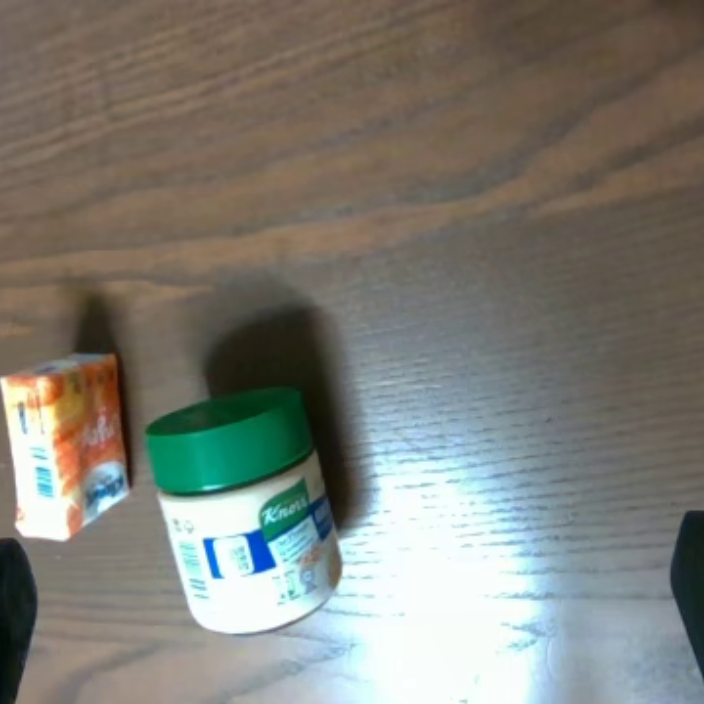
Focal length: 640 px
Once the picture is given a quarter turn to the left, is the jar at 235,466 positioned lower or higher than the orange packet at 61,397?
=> higher
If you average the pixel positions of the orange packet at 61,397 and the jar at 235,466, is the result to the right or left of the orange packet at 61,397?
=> right
